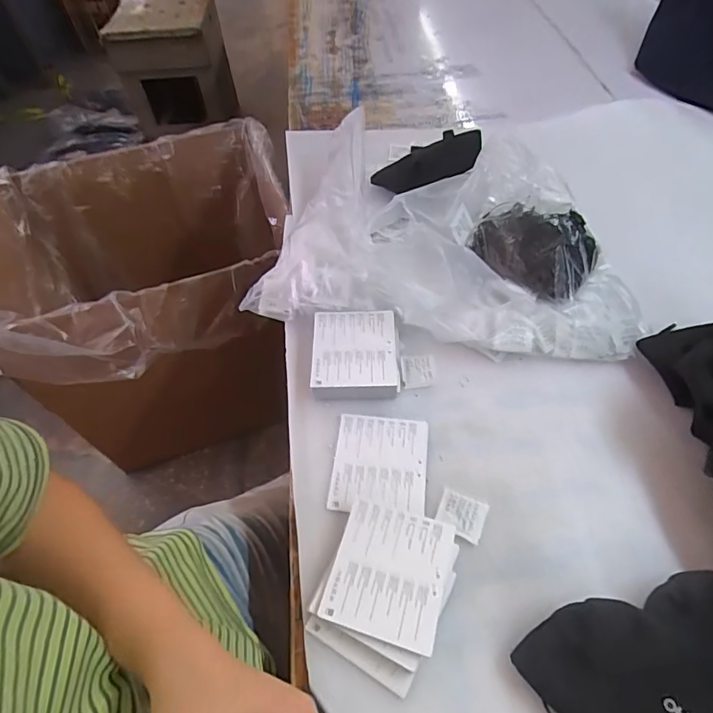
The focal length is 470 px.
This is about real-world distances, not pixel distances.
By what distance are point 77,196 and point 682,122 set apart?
4.188 ft

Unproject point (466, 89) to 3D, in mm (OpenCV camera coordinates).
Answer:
(299, -724, 1267)

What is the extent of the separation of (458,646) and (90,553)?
283 millimetres

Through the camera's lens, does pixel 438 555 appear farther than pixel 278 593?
No

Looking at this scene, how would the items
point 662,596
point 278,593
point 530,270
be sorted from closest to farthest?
1. point 662,596
2. point 278,593
3. point 530,270

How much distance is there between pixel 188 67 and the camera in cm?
201.2

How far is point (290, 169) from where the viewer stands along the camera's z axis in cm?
79.2

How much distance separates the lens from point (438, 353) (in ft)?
1.712

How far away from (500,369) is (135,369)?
62.1 cm

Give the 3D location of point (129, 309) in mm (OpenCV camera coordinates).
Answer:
(-404, -84, 835)

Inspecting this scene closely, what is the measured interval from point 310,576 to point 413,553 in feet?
0.302

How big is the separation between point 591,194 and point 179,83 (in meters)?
1.946

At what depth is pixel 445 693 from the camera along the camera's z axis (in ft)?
1.154

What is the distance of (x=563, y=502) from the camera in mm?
437

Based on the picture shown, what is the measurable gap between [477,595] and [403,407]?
18.6cm

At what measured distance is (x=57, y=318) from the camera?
810 millimetres

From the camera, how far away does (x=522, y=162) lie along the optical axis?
0.608 metres

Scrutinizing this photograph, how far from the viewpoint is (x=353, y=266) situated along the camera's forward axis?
517 mm

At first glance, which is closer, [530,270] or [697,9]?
[530,270]

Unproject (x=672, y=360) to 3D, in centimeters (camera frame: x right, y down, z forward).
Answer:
(30.7, 0.4, 45.6)

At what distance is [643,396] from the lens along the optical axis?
490mm

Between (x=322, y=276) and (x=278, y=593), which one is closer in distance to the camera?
(x=278, y=593)

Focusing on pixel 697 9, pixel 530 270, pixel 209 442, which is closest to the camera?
pixel 530 270
